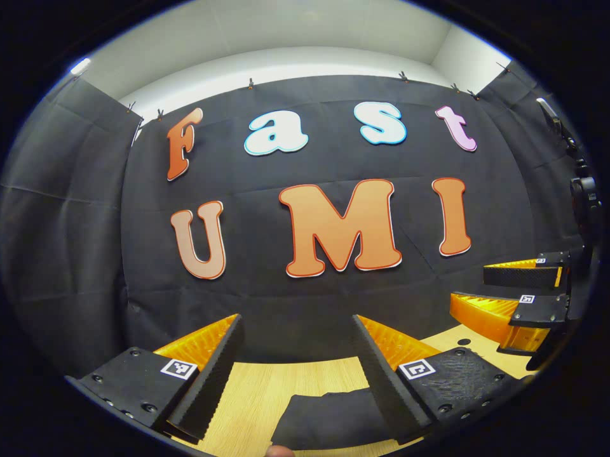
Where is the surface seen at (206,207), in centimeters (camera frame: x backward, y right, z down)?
(-60.3, -31.8, -7.8)

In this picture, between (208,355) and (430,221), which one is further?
(430,221)

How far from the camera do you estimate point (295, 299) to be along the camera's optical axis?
56.0 centimetres

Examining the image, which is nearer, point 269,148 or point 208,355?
point 208,355

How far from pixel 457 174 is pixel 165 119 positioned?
1217 mm

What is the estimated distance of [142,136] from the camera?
0.640 meters

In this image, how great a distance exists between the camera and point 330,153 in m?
0.582

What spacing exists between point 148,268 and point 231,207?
1.526 ft

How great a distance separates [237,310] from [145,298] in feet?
1.452

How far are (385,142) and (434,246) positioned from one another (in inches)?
15.53

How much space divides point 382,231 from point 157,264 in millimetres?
805

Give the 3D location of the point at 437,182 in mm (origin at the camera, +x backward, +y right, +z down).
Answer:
(-515, 408, -162)

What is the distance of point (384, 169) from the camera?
22.03 inches

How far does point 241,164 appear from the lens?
60.8cm

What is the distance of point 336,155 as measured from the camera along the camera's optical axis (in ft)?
1.899

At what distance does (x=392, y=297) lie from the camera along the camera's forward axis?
549 mm

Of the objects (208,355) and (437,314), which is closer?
(208,355)

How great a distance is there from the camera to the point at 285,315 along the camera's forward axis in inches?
22.10

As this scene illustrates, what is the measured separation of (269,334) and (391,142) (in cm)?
80.0

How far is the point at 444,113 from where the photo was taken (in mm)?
512

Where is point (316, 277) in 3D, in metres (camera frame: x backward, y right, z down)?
(-0.554, 0.034, 0.154)
